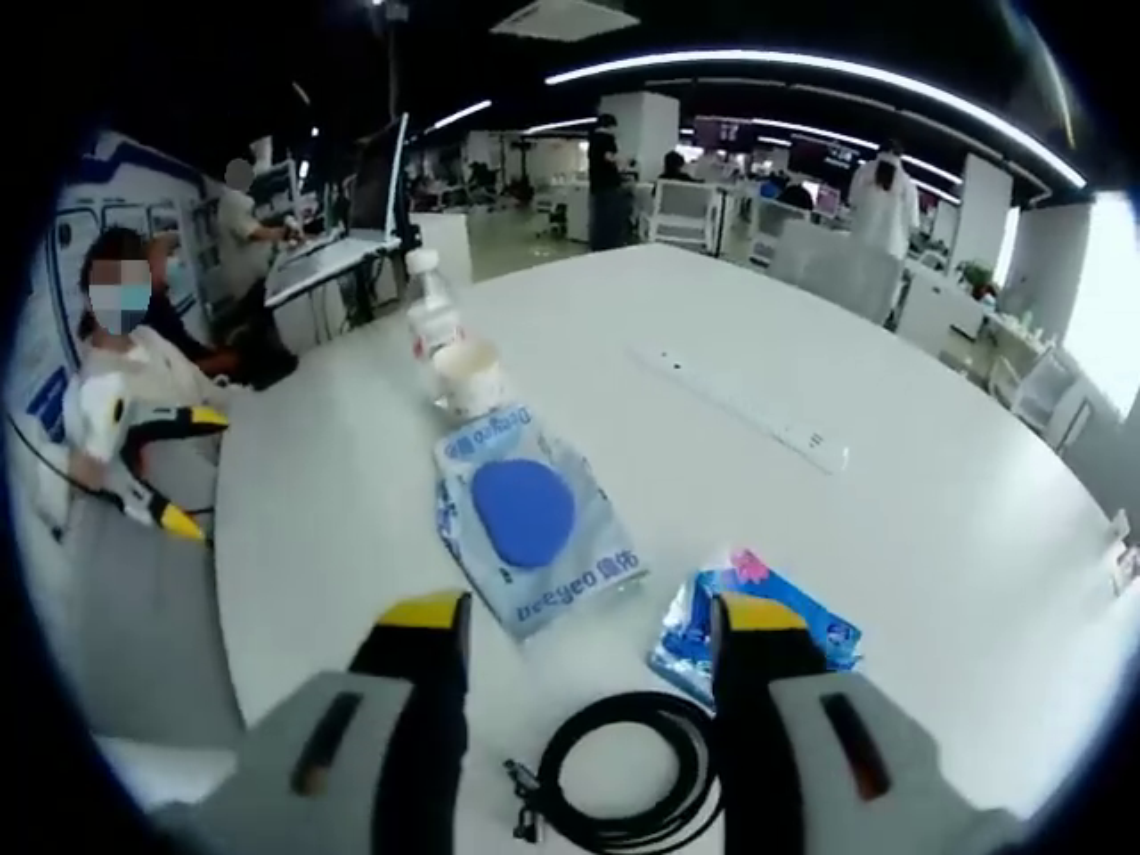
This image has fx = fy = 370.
How far should the jaws open to grab the paper cup at column 469, row 369?
Options: 3 cm | 4 cm | 6 cm | 9 cm
6 cm
depth of the white power strip
Options: 36 cm | 102 cm | 61 cm | 172 cm
36 cm
